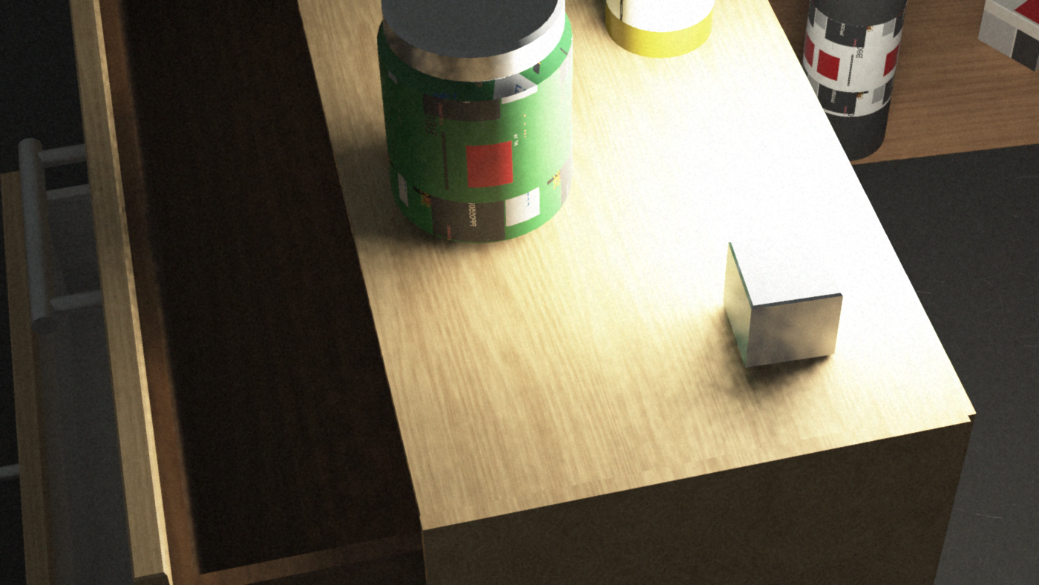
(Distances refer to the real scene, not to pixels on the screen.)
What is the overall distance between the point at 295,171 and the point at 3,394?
1.017ft

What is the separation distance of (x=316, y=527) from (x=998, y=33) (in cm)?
73.0

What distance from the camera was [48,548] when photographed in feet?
3.071

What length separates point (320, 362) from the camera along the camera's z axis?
85.4 centimetres

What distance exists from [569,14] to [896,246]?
432 millimetres

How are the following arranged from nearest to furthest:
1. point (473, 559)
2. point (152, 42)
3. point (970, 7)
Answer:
point (473, 559)
point (152, 42)
point (970, 7)

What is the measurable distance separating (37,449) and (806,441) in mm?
457

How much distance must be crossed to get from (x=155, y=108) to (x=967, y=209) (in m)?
0.543

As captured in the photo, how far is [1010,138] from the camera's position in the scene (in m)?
1.274

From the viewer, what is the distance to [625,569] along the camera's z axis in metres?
0.708

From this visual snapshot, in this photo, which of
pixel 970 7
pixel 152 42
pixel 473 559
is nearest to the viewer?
pixel 473 559

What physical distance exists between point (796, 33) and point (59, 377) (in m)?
0.589

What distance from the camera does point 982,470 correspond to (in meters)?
1.090

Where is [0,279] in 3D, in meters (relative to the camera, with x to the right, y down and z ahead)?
(-0.329, -0.008, 1.207)

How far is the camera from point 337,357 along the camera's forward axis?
85.6 cm

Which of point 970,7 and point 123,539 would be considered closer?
point 123,539

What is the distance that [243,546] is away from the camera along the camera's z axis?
78.8 cm

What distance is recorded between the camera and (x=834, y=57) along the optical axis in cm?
120.2

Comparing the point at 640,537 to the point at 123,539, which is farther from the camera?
the point at 123,539

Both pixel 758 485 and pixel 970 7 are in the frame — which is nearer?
pixel 758 485

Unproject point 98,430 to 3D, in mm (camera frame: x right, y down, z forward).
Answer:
(-245, 80, 1110)

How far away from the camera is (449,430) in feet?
2.268

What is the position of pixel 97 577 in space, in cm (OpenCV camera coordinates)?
(-23.0, 15.5, 104.1)
